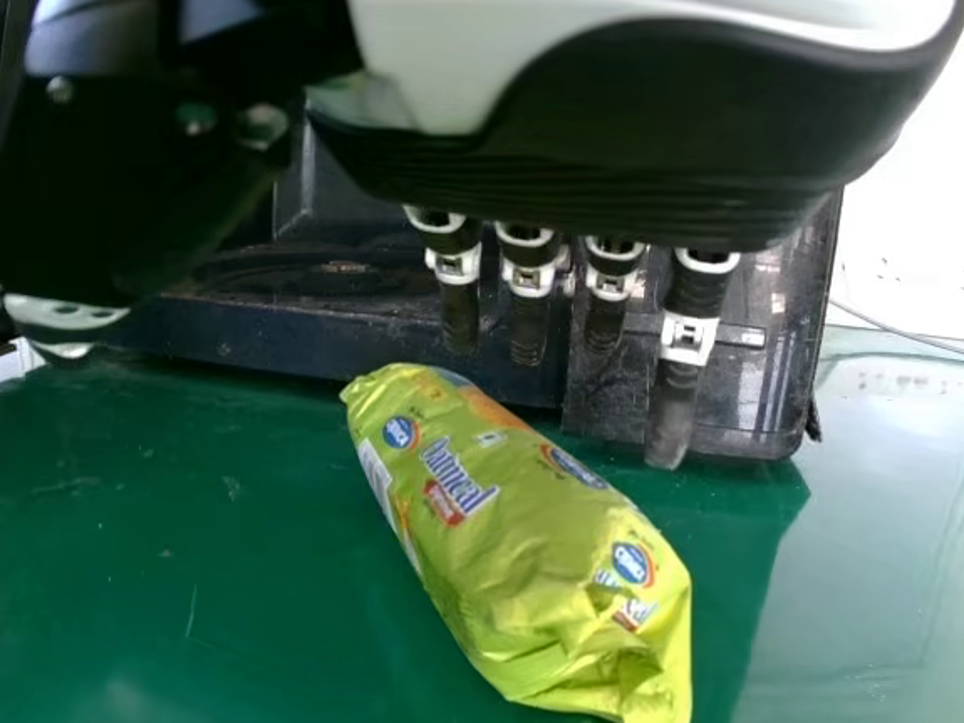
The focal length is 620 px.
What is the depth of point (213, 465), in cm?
22.1
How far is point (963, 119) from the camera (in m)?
0.516
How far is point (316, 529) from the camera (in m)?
0.191
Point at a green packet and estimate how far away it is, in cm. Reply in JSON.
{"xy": [560, 591], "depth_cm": 10.7}
